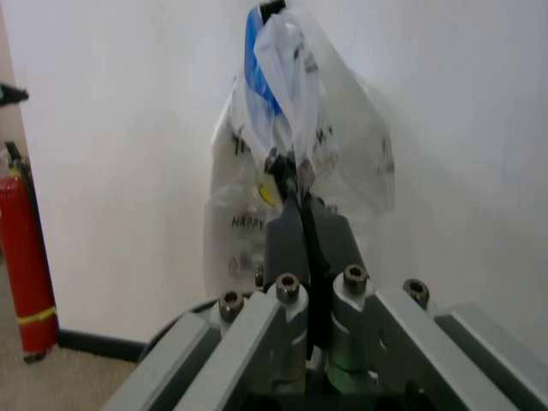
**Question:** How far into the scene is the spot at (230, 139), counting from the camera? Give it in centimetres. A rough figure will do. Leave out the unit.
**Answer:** 53

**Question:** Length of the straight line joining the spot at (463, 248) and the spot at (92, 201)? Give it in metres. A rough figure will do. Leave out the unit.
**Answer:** 0.89

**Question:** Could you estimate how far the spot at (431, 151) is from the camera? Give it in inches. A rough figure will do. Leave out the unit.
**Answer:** 19

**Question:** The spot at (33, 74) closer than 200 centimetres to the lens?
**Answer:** Yes

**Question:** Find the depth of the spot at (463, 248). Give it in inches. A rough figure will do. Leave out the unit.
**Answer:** 20

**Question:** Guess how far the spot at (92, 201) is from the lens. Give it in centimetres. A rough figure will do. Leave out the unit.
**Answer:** 76

